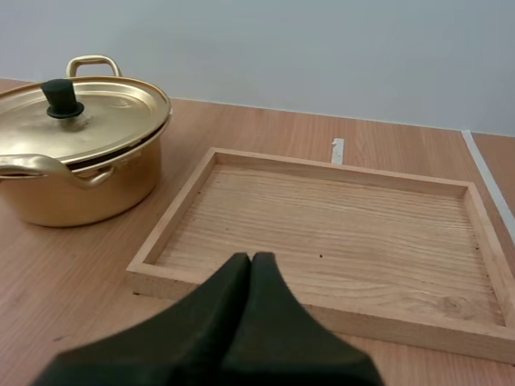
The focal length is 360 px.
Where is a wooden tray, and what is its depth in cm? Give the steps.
Location: (391, 256)
Opposite edges: (163, 215), (511, 276)
Size in pixels = √((511 − 163)² + (276 − 215)²) = 353 px
Actual size ≈ 26.1 cm
Distance = focal length × actual size / size in pixels = 360 × 26.1 / 353 = 26.6 cm
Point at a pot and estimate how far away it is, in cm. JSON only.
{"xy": [82, 158], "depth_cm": 24.4}
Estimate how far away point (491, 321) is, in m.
0.234
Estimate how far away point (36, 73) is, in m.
0.520
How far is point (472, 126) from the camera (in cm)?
46.1
